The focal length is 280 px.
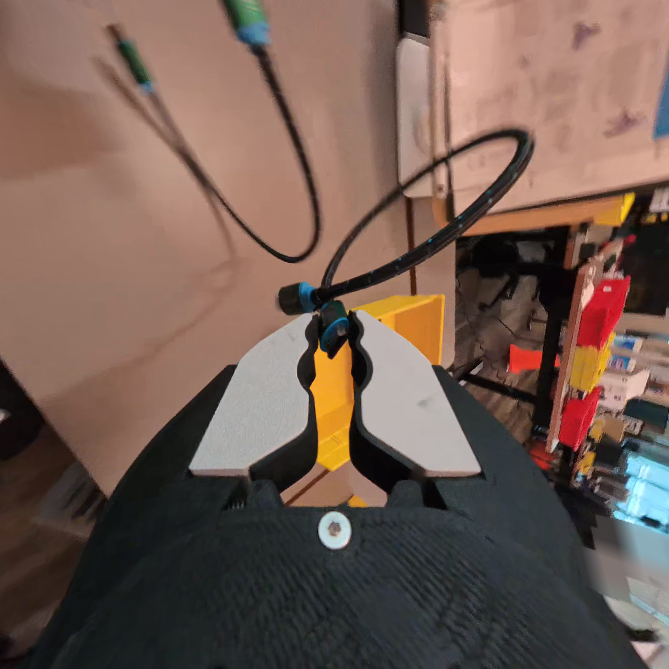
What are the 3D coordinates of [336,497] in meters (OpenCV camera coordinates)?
(0.005, 0.352, 0.606)

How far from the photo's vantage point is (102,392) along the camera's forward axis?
0.994 ft

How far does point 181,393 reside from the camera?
1.161 feet

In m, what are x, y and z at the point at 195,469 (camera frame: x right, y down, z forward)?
(-0.032, 0.031, 0.064)

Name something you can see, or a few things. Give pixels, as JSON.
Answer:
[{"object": "thin black HDMI cable", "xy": [434, 217]}]

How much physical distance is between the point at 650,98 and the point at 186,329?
59.9cm

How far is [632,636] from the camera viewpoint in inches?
25.45

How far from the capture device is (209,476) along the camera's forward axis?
0.062m

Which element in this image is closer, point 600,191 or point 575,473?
point 600,191

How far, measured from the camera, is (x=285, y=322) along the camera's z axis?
426 mm

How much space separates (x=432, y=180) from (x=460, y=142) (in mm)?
55

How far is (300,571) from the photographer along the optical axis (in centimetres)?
4.5

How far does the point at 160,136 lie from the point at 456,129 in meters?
0.371

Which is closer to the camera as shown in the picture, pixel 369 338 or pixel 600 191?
pixel 369 338

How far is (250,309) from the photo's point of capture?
387 mm

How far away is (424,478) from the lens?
0.063 meters

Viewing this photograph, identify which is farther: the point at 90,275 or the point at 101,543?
the point at 90,275

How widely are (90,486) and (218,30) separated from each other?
3.957 feet
